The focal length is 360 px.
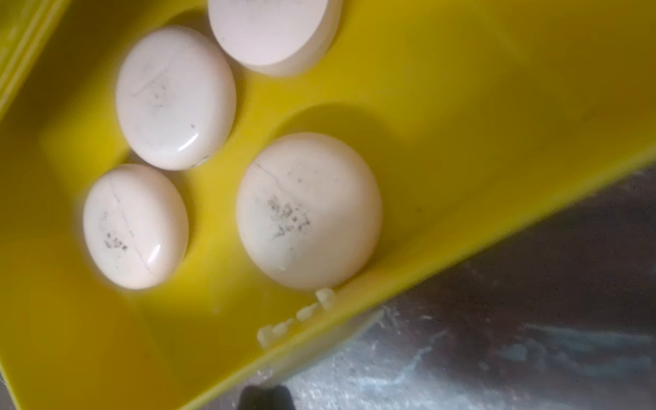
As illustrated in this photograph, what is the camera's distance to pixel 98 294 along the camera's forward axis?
150mm

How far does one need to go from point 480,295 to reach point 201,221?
10.4 centimetres

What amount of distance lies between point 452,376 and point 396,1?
4.50 inches

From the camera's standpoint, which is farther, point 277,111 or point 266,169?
point 277,111

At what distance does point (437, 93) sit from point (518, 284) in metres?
0.06

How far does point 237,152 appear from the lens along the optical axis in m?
0.14

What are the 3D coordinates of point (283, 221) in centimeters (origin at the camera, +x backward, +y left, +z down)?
(-11.0, 1.4, 0.5)

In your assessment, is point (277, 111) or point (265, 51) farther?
point (277, 111)

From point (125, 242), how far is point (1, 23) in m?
0.08

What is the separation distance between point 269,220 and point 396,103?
5.4 cm

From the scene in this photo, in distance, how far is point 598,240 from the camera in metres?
0.12

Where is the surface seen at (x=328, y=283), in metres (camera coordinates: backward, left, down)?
(-0.113, 0.001, 0.022)

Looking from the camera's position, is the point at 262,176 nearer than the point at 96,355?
Yes

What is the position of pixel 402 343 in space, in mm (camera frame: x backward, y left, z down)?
(-133, -24, 44)

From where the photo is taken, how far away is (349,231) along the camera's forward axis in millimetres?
110

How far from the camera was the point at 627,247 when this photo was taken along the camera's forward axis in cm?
11.5

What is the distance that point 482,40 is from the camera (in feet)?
0.38

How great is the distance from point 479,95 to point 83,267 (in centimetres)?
16.9

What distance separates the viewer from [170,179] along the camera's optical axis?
145 mm

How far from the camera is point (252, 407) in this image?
8.2 centimetres

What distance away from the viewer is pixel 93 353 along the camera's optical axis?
13.6 centimetres
